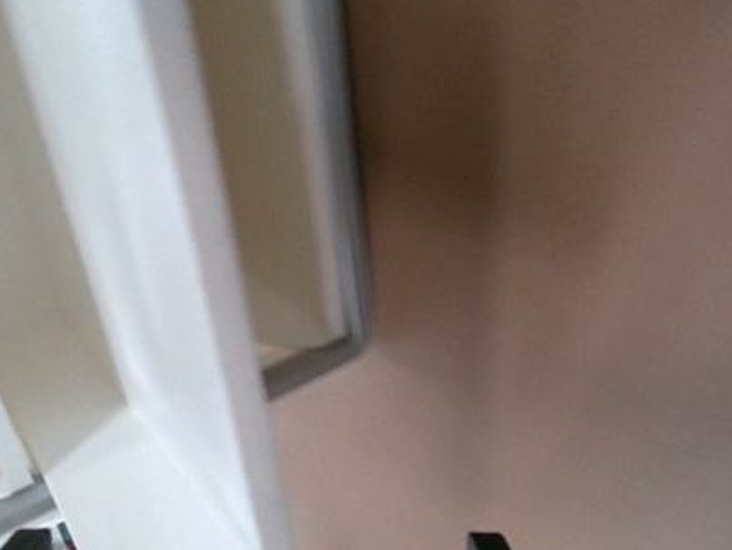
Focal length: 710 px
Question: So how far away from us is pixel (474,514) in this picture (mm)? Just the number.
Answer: 421

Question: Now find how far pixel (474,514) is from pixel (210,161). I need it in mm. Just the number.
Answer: 302

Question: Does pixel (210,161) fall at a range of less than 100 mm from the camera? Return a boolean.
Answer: False

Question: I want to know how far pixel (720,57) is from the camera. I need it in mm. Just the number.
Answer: 221

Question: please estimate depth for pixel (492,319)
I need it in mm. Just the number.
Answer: 349

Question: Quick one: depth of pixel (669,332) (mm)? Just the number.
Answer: 266

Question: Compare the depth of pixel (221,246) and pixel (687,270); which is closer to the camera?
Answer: pixel (221,246)

